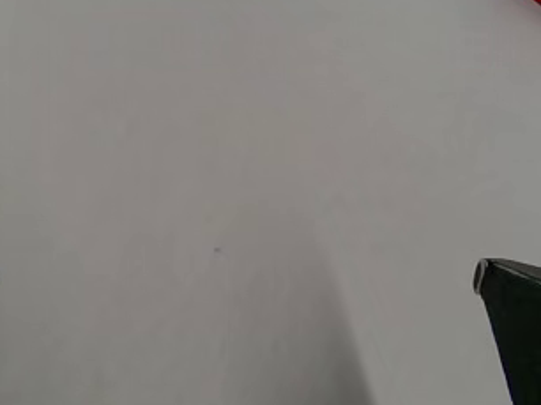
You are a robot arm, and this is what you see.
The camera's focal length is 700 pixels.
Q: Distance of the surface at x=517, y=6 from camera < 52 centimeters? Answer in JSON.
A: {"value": true}
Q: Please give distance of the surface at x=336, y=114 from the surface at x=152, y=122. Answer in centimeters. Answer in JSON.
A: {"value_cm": 4.3}
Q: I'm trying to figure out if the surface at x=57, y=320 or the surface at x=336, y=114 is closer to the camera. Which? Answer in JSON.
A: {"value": "surface at x=57, y=320"}
